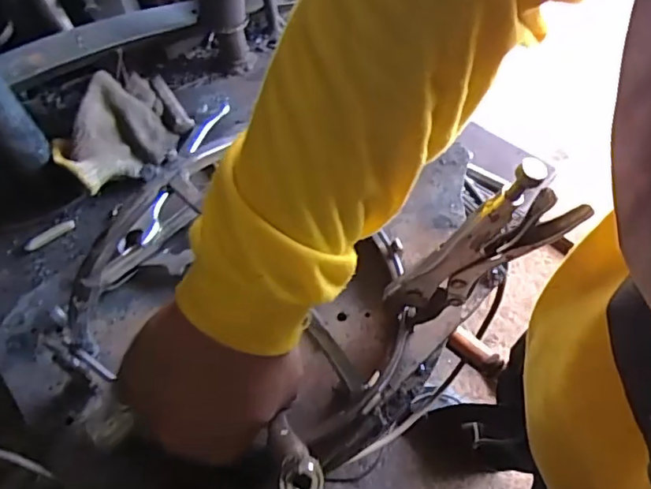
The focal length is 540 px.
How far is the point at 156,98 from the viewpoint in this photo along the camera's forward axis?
567 millimetres

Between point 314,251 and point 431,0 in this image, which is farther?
point 314,251

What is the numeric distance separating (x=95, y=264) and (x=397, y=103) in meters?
0.23

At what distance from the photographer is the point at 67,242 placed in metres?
0.51

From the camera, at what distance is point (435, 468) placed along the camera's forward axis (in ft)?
3.78

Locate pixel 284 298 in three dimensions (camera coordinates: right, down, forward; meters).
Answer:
(-0.019, 0.024, 0.244)

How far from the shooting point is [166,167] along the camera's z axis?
14.03 inches

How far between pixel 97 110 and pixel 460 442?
95.8 cm

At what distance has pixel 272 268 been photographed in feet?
0.78

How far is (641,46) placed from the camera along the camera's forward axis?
0.17 m

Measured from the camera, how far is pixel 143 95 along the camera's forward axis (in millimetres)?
557

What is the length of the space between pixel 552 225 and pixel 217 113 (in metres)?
0.39

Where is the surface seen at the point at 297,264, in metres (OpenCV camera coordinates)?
(-0.012, 0.009, 0.238)

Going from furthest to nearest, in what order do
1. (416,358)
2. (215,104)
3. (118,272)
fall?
(215,104)
(118,272)
(416,358)

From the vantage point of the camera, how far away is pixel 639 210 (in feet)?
0.64

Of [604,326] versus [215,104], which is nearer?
[604,326]

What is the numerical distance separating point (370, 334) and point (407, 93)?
0.795 feet

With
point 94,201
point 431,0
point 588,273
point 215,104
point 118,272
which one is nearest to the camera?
point 431,0

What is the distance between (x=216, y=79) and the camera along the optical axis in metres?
0.63

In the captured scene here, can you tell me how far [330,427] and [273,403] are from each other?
8.3cm

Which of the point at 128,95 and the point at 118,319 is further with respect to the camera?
the point at 128,95

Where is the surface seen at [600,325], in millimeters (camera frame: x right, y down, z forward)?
(135, 40, 264)

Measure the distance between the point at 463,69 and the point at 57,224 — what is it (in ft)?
1.44
